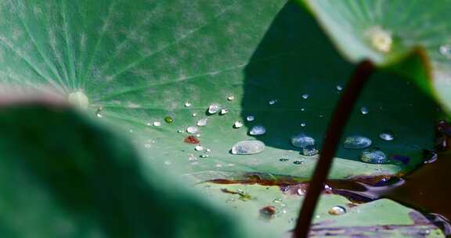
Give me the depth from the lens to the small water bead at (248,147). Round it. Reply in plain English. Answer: Close to 50cm.
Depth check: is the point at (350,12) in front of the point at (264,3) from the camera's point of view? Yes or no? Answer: Yes.
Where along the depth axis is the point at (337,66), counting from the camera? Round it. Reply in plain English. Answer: Depth: 52cm.
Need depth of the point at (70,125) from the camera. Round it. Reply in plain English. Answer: Around 28cm.
